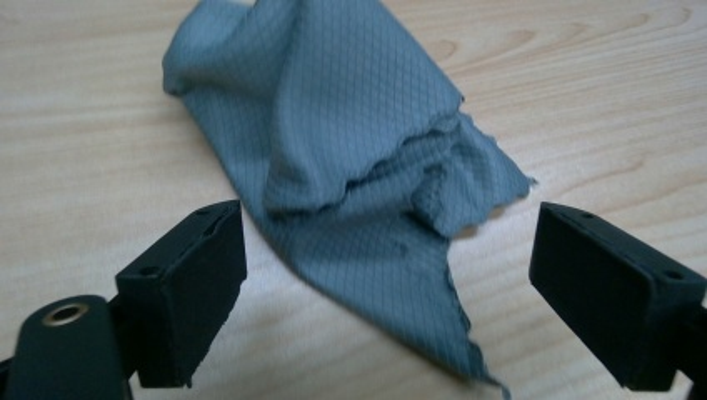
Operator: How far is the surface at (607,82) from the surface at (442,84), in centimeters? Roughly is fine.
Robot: 12 centimeters
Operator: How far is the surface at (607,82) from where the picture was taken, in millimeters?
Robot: 185 millimeters
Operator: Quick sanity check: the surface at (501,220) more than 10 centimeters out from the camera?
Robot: yes
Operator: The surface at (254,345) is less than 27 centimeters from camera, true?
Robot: yes
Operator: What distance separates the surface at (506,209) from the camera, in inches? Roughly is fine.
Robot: 6 inches
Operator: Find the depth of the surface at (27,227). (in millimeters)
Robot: 123 millimeters
